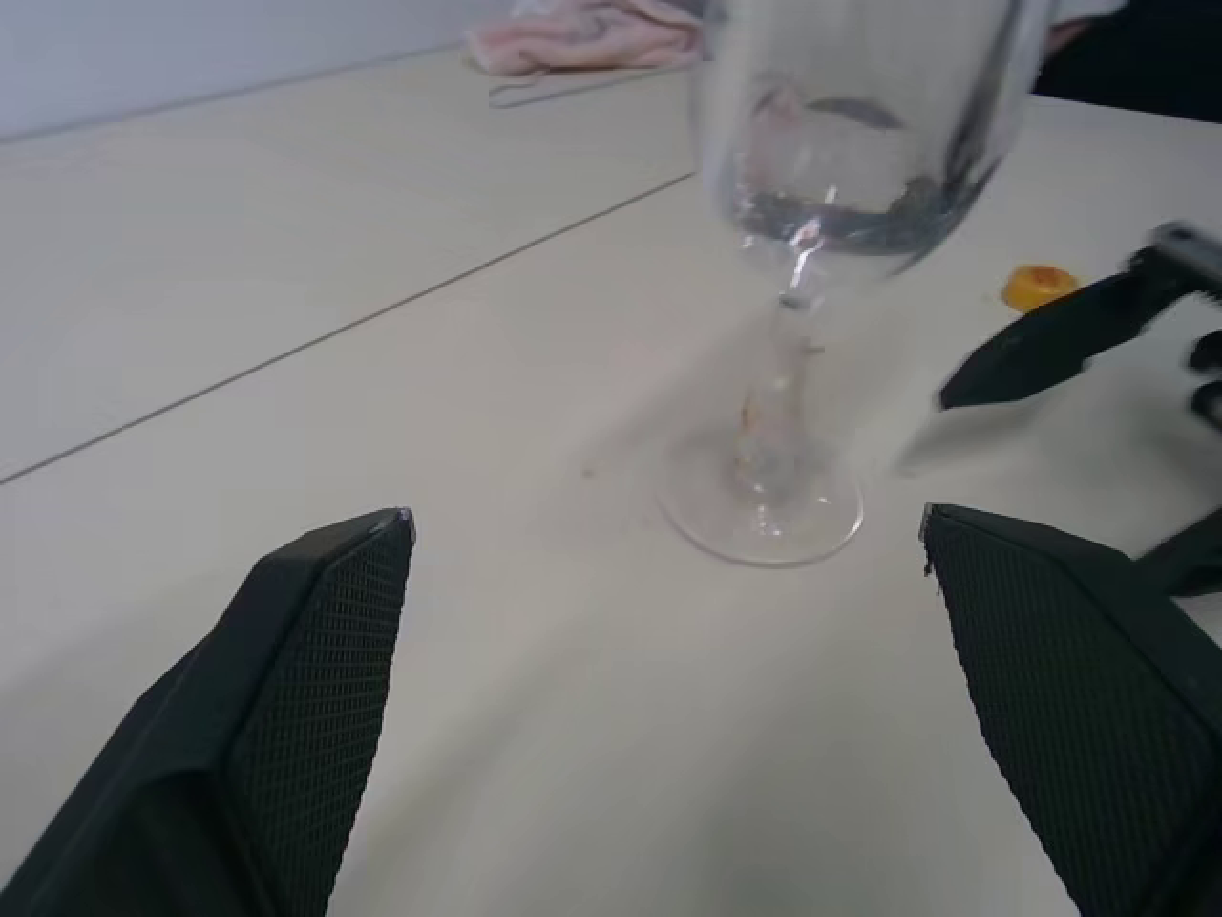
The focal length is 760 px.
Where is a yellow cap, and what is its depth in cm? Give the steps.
Location: (1037, 285)
Edge pixels: (1003, 299), (1062, 271)
Apparent size = sqrt((1062 - 1003)**2 + (299 - 271)**2) = 65 px
Actual size ~ 3.2 cm
Distance from the camera = focal length * actual size / apparent size = 760 * 3.2 / 65 = 37.4 cm
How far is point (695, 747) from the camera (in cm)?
19.2
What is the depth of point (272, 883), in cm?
6.2
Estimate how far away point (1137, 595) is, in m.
0.071
